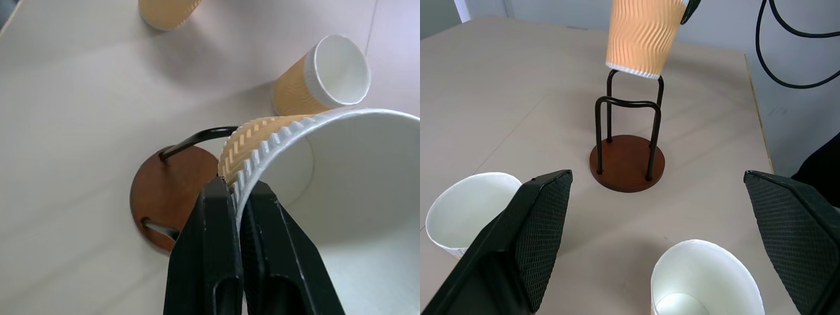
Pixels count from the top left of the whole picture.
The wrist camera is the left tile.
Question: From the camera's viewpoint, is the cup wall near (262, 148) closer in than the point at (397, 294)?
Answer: Yep.

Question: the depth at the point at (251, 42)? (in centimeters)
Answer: Around 35.8 centimeters.

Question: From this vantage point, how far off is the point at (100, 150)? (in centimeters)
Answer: It's roughly 27.1 centimeters from the lens.

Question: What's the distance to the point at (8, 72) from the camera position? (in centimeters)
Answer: Maybe 24.7 centimeters.

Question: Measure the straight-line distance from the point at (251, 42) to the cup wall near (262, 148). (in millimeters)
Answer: Roughly 319 millimeters.

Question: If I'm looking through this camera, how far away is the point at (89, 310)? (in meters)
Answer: About 0.250 meters from the camera.

